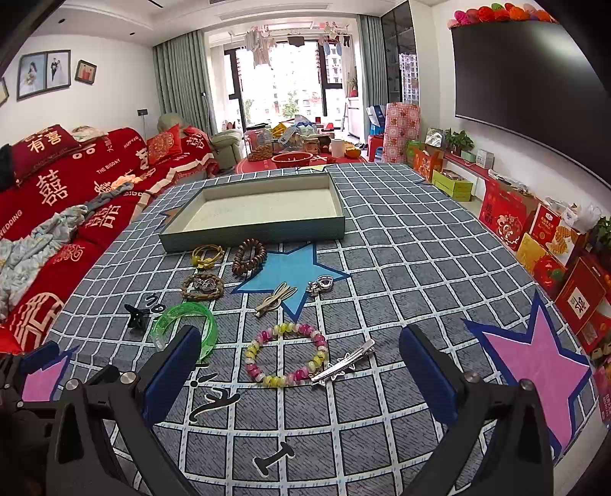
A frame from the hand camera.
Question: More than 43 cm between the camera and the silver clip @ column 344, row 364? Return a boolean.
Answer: false

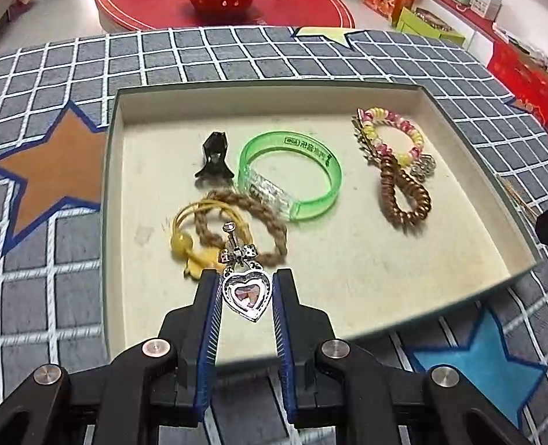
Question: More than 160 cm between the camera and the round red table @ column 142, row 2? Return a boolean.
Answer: false

